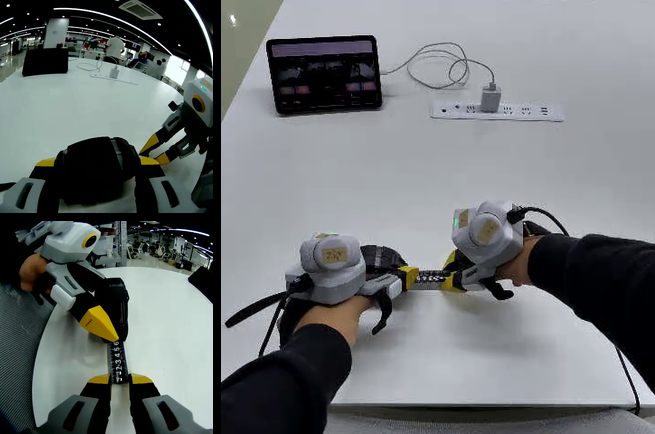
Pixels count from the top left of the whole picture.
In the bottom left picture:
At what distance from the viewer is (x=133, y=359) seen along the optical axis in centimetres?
13.5

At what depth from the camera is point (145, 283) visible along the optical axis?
27.3cm

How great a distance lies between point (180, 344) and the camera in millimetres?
132

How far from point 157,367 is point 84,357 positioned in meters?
0.117

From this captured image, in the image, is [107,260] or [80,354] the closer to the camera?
[80,354]

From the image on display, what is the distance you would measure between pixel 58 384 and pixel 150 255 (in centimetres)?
563.4

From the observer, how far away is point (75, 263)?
0.437ft

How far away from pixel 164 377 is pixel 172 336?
8.0 cm

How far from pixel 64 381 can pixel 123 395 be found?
95 millimetres

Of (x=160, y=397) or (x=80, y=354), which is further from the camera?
(x=80, y=354)

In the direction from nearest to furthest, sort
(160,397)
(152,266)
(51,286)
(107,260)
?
(160,397) → (51,286) → (107,260) → (152,266)

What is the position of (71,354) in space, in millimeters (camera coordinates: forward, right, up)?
(154, -62, -46)

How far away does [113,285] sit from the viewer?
0.116 meters

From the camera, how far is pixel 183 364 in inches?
4.35

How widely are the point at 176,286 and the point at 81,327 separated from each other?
0.357m

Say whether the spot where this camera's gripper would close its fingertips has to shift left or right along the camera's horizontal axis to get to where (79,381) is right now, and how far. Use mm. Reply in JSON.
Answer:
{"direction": "left", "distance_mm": 63}

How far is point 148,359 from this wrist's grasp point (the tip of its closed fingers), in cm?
4.9

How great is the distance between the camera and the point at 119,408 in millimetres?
92

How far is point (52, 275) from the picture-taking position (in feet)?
0.305

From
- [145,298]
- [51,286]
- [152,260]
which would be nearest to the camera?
[51,286]

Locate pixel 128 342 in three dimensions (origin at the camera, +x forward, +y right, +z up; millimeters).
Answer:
(153, 36, -26)

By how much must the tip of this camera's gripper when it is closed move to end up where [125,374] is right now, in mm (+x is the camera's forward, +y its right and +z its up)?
(-12, 5, 3)

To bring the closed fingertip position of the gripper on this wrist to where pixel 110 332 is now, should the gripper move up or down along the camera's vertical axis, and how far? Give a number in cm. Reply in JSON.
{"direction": "up", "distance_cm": 6.0}

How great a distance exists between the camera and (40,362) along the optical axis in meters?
0.149

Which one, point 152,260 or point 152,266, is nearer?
point 152,266

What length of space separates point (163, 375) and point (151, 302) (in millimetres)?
171

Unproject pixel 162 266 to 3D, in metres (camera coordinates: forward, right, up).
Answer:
(2.509, 1.983, 2.328)
